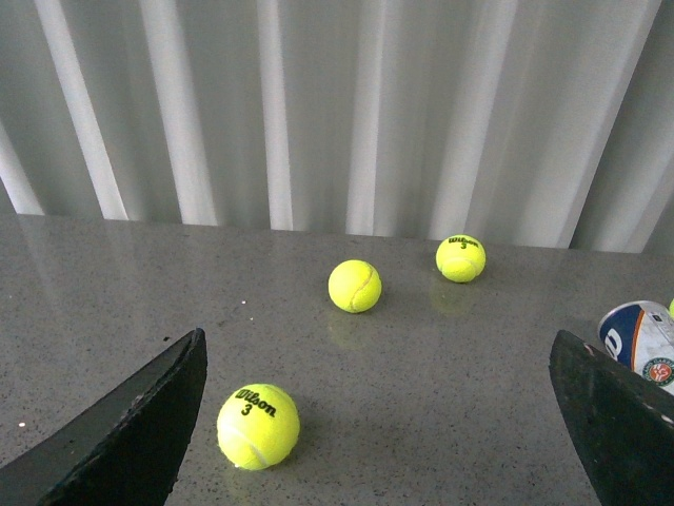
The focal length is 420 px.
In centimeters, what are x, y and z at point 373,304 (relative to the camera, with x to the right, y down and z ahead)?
(4.6, 5.6, 52.7)

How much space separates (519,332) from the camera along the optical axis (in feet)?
1.702

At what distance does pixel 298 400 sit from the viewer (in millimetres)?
415

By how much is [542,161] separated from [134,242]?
65.7cm

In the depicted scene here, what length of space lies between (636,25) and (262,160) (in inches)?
21.07

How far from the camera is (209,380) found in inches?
16.98

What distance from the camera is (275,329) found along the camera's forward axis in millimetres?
503

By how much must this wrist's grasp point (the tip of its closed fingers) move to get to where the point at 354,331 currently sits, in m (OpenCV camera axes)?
(0.013, 0.065, 0.405)

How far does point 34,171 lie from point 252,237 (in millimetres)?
392

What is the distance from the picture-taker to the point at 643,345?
1.258 ft

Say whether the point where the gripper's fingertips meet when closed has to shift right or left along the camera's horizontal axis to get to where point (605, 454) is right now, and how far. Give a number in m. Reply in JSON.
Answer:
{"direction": "right", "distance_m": 0.044}

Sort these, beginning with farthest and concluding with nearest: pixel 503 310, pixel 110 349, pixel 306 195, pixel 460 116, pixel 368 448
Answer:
pixel 306 195
pixel 460 116
pixel 503 310
pixel 110 349
pixel 368 448

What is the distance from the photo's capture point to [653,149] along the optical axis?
0.623 metres

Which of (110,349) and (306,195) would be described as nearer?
(110,349)

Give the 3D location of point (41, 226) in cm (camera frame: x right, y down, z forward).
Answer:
(-49.9, -5.6, 70.4)

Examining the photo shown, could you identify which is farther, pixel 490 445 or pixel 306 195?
pixel 306 195

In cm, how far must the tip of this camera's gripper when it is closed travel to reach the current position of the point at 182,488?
31.3

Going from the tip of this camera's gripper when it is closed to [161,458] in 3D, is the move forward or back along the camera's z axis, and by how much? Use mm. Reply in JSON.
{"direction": "back", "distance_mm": 22}

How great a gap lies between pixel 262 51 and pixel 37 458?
1.939 feet

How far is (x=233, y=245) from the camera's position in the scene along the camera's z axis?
0.675 m

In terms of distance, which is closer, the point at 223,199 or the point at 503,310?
the point at 503,310

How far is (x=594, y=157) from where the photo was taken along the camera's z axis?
0.623 metres

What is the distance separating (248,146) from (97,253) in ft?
0.925

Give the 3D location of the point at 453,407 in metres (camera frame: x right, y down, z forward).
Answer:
(0.116, 0.146, 0.414)

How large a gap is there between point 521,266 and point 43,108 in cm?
79.7

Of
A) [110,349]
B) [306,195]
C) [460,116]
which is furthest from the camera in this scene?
[306,195]

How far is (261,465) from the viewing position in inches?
12.83
